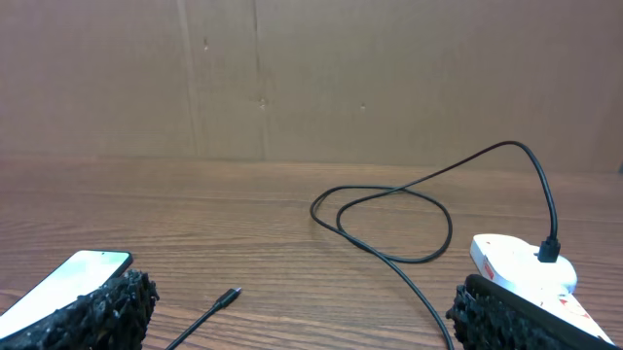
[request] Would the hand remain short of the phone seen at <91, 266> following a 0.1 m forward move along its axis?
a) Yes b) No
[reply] a
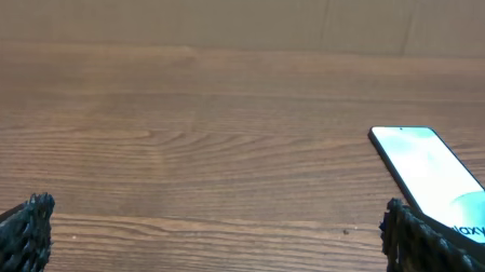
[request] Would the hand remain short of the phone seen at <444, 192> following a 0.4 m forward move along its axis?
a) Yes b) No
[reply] b
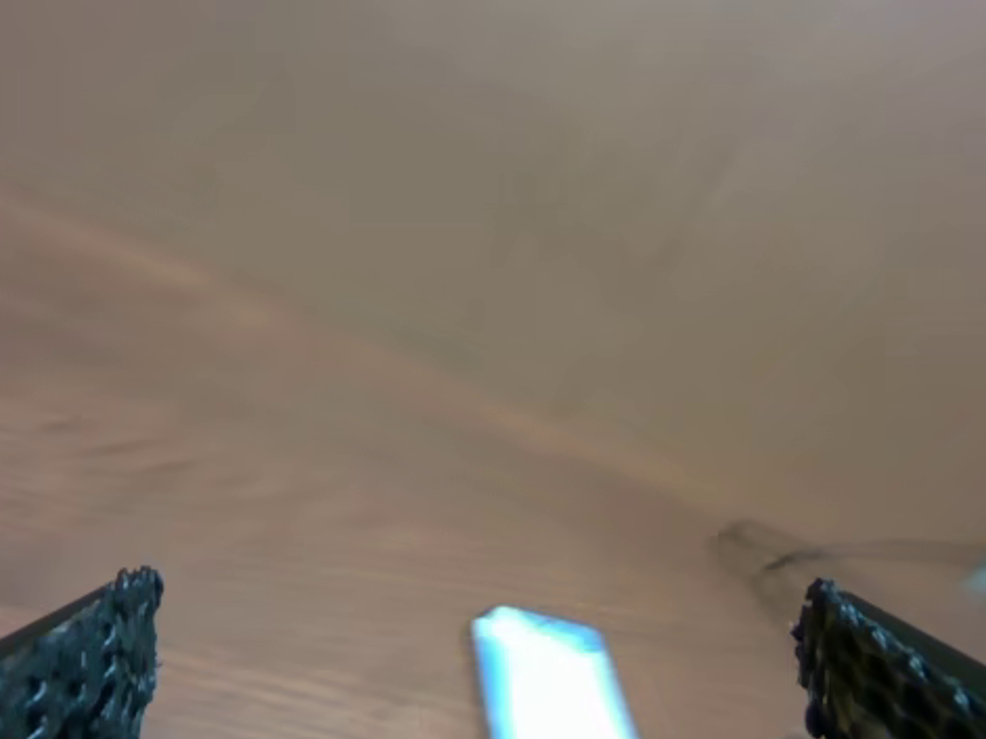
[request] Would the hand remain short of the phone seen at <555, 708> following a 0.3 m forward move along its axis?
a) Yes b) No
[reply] b
